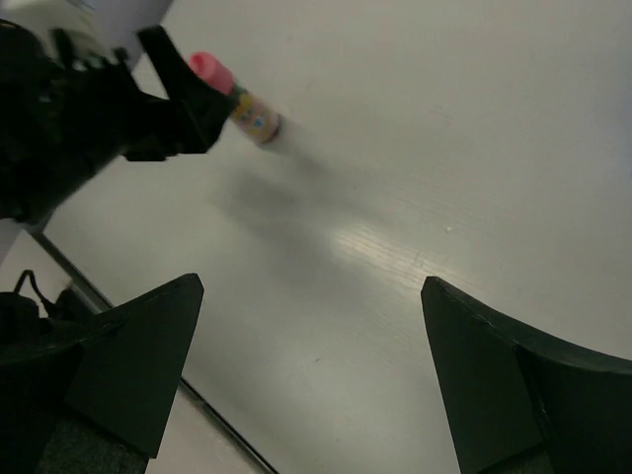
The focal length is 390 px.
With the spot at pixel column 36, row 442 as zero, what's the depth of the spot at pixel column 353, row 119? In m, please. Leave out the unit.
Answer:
0.365
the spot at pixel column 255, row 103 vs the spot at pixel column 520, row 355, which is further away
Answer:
spot at pixel column 255, row 103
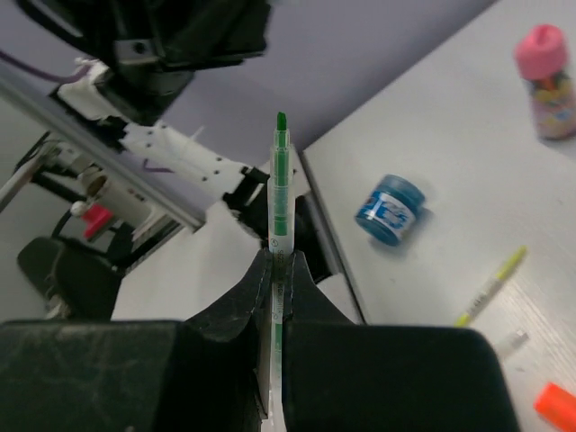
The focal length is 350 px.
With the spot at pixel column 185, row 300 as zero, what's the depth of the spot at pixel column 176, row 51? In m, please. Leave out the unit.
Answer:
-0.538
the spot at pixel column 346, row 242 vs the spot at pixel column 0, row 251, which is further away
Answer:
spot at pixel column 0, row 251
